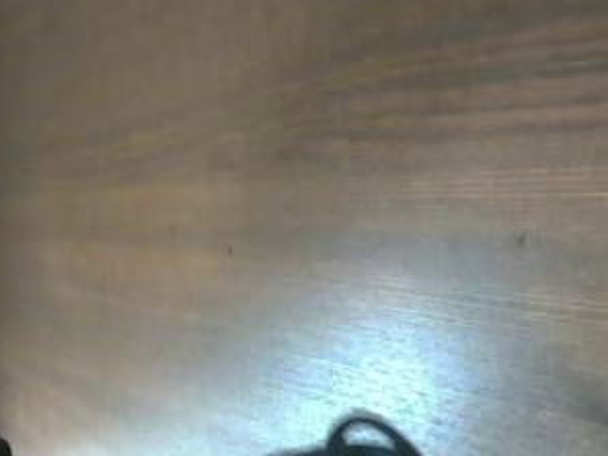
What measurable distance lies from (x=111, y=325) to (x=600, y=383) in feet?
1.414

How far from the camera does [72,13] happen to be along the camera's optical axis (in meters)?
0.537

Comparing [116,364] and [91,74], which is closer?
[91,74]

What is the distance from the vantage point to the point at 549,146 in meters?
0.240

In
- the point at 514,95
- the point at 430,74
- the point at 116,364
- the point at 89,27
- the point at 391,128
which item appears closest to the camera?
the point at 514,95

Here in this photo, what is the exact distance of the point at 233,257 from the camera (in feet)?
1.360

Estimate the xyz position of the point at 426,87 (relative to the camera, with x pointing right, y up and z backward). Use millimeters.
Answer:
(52, 59, -280)

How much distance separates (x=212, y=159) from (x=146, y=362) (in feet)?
0.656

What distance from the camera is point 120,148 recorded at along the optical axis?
50.9 centimetres

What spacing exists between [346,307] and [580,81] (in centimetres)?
16.3

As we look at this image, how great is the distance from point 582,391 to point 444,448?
81 millimetres

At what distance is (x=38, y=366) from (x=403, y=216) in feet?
1.889

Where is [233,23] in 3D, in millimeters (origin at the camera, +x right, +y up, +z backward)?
(-39, 115, -378)

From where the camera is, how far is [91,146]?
54.7cm

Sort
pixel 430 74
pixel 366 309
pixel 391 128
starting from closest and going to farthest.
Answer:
pixel 430 74 < pixel 391 128 < pixel 366 309

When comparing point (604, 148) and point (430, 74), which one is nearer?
point (604, 148)

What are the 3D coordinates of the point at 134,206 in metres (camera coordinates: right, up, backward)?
(-0.125, 0.016, -0.505)

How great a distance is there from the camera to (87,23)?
520 mm

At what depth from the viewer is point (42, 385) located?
0.740 meters

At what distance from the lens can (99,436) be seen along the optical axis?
63.4 cm

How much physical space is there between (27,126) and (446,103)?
49.9 cm

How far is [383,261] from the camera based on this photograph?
315 millimetres

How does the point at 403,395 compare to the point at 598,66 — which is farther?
the point at 403,395
